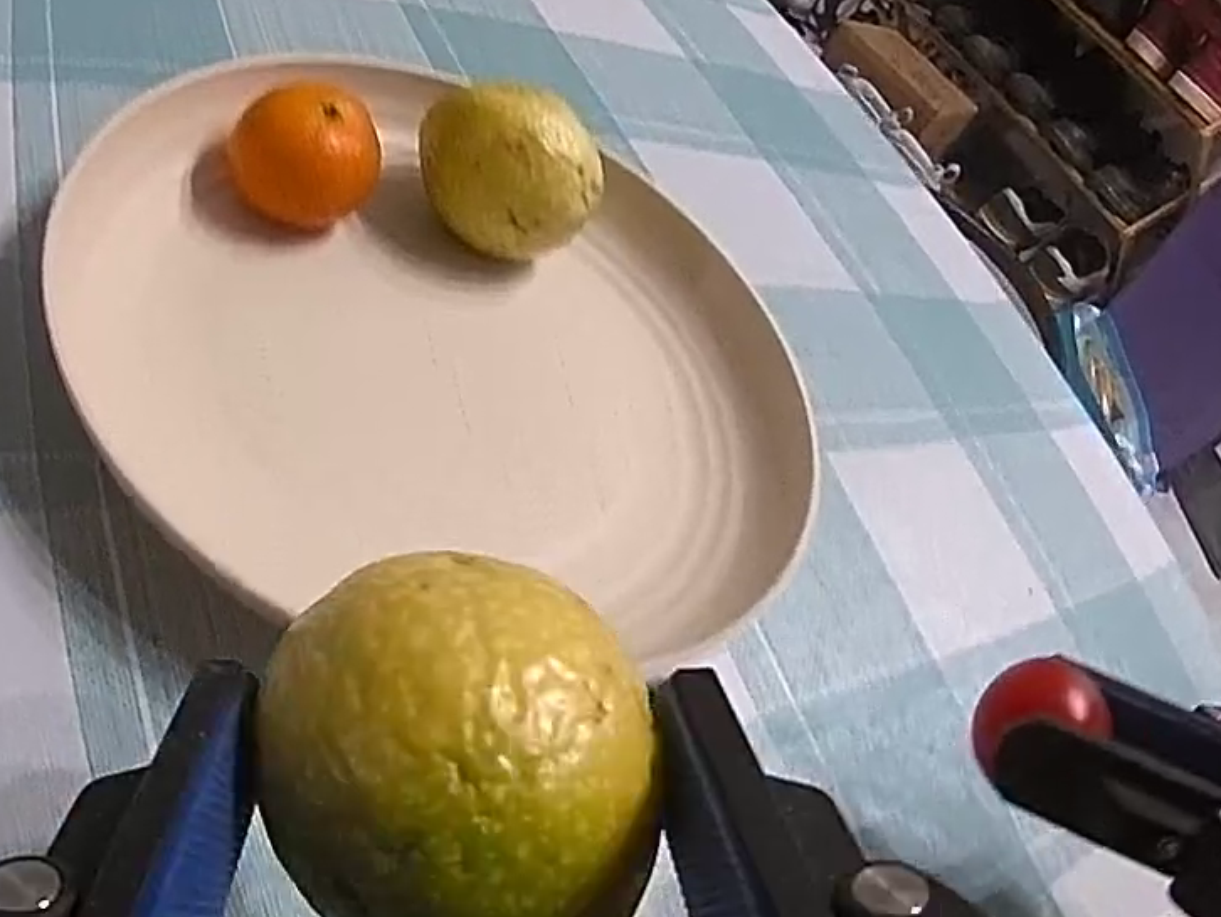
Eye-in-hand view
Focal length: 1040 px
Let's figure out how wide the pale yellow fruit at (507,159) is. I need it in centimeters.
approx. 4.6cm
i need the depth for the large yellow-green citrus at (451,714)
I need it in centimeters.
approx. 9.7cm
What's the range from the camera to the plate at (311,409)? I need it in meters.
approx. 0.233m
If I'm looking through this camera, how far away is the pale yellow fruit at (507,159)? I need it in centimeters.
approx. 25.9cm
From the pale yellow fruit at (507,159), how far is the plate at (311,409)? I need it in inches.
approx. 3.3in
